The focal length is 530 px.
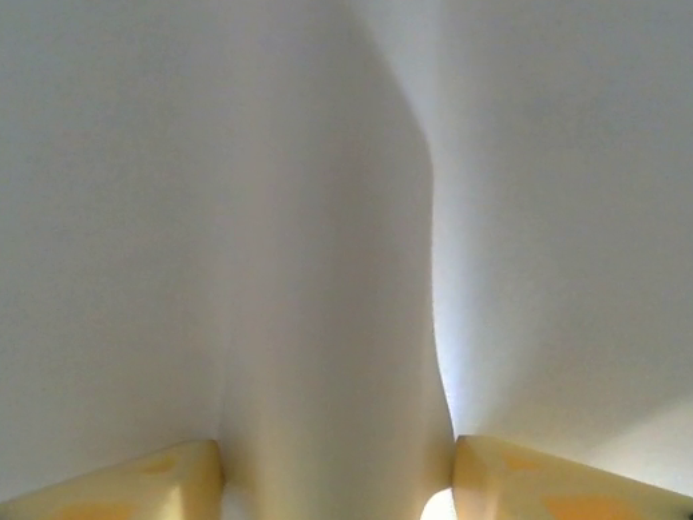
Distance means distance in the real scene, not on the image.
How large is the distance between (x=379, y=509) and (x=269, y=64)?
0.075 m

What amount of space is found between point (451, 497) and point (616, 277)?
4.8 cm

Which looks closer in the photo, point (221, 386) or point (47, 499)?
point (47, 499)

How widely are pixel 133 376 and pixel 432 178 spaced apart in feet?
0.195

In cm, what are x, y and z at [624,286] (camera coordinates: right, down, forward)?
(4.5, 0.4, 8.6)

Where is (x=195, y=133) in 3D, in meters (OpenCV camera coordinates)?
(-0.023, -0.019, 0.079)

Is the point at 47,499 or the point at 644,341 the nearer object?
the point at 47,499

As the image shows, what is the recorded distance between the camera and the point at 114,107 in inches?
3.05

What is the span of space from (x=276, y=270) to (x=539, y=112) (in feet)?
0.152

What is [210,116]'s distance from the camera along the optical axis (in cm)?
7.8

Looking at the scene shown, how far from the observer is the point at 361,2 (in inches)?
2.95

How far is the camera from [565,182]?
8.2 cm

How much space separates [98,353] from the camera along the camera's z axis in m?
0.087

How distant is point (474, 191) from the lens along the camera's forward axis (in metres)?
0.082

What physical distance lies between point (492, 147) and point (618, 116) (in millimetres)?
19

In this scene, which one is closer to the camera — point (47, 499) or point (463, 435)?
point (47, 499)

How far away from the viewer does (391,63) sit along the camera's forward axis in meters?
0.077

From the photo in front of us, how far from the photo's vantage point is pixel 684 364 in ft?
0.295

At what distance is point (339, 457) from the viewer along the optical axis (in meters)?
0.087

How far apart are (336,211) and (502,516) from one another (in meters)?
0.048

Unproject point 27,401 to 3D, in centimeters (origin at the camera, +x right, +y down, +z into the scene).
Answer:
(-5.6, 2.5, 8.9)
